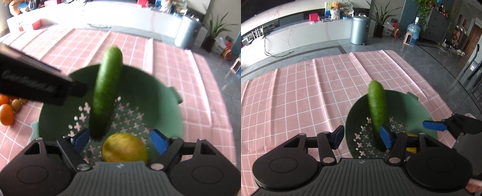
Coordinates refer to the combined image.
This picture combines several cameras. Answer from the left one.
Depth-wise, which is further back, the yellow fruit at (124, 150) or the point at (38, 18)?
the point at (38, 18)
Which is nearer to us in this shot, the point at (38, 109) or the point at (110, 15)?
the point at (38, 109)
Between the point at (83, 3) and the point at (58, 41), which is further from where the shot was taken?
the point at (83, 3)
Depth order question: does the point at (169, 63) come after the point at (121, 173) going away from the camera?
yes
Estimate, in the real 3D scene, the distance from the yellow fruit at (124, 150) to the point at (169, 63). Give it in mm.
326 millimetres
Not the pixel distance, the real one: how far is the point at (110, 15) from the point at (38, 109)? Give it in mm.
1565 millimetres
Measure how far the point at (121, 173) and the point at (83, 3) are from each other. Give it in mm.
1802 millimetres
